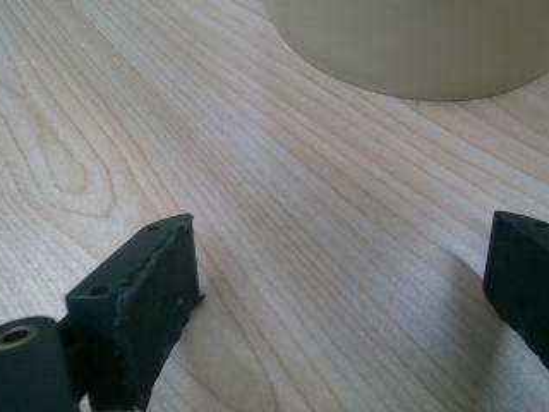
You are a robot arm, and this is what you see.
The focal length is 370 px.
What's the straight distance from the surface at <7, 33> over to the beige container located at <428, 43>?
Around 6.5 inches

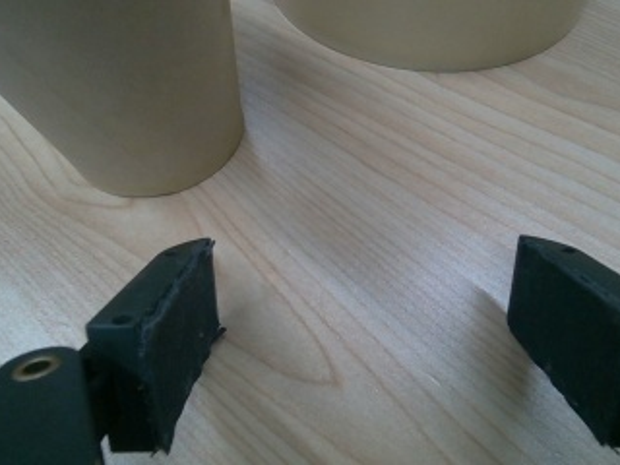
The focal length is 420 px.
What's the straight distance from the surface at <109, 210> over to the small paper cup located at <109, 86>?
Around 1.8 inches

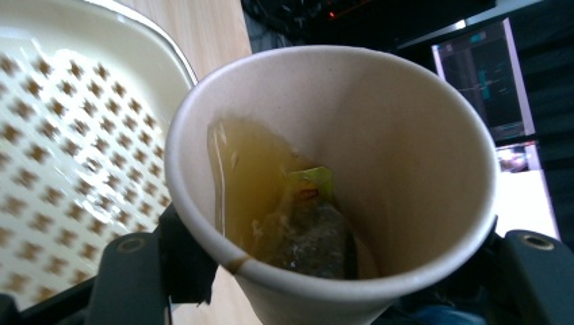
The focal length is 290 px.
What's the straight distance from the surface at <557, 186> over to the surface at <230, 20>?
Around 75.7 inches

